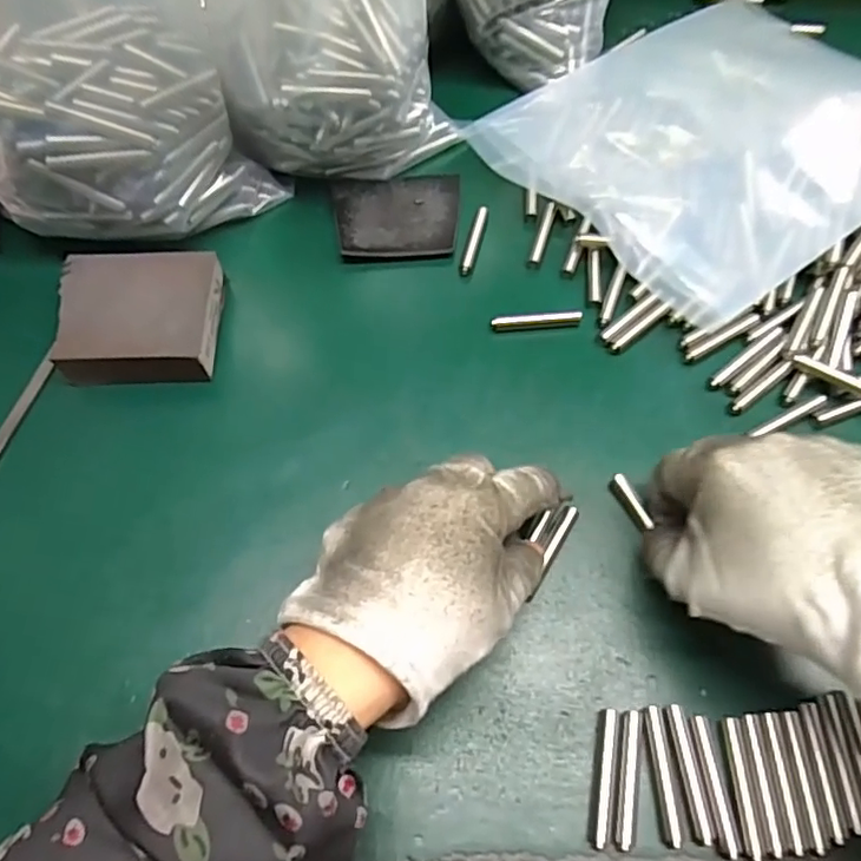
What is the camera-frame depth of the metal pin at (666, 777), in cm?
25.9
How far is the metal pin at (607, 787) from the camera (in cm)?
26.1
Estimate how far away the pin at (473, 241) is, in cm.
39.4
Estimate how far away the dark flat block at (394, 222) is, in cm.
40.1
